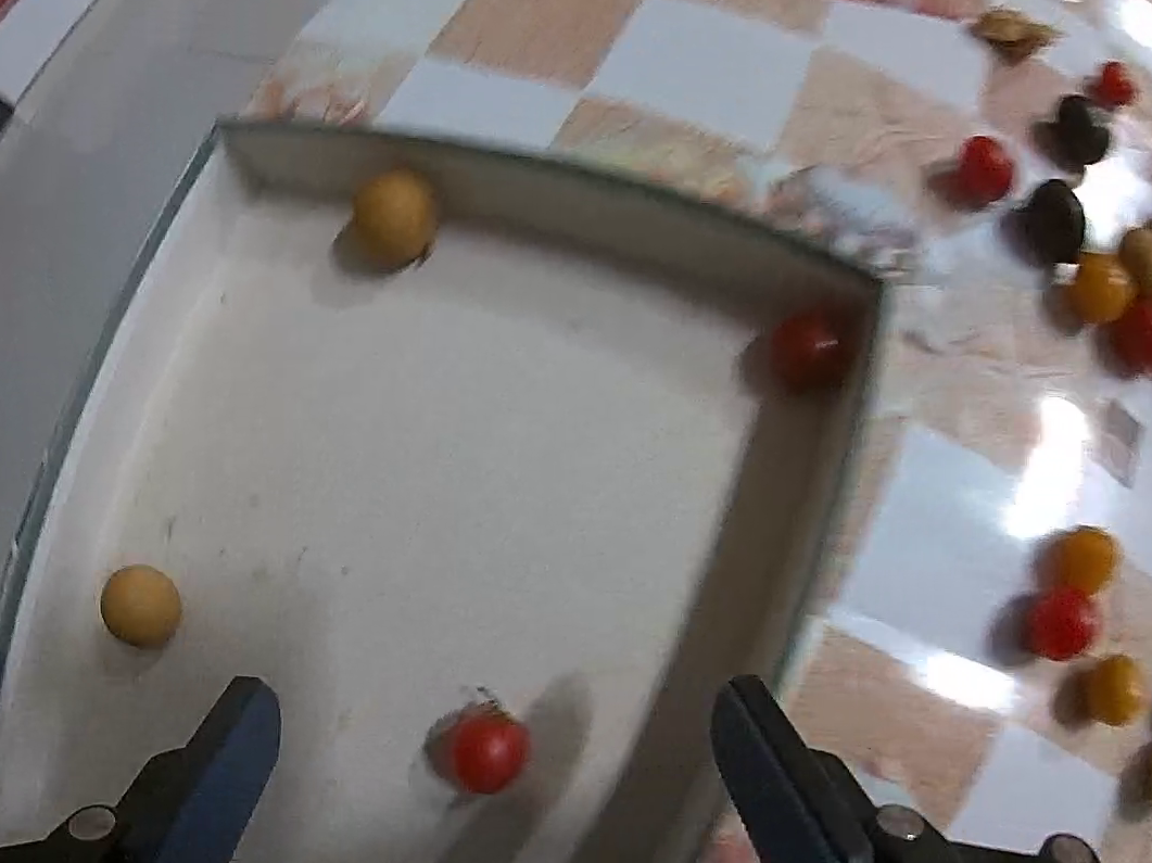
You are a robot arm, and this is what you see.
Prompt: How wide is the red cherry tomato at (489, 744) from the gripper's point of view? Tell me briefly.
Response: Probably around 1.9 centimetres.

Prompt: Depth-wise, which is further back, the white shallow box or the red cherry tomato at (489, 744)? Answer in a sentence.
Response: My answer is the white shallow box.

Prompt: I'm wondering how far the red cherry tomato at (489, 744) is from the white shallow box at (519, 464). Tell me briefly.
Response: Somewhere around 7.4 centimetres.

